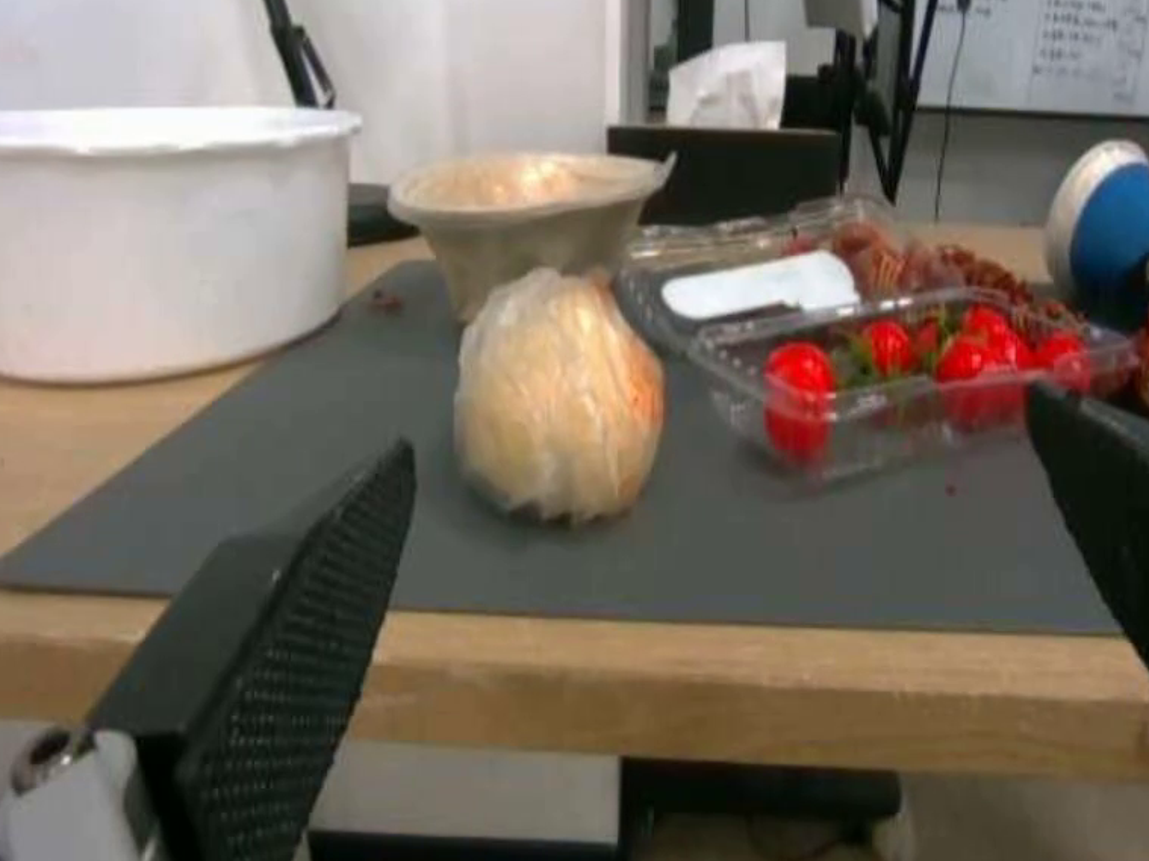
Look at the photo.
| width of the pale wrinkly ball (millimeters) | 74 |
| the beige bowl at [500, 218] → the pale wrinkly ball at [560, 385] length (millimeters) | 152 |
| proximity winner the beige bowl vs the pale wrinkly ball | pale wrinkly ball |
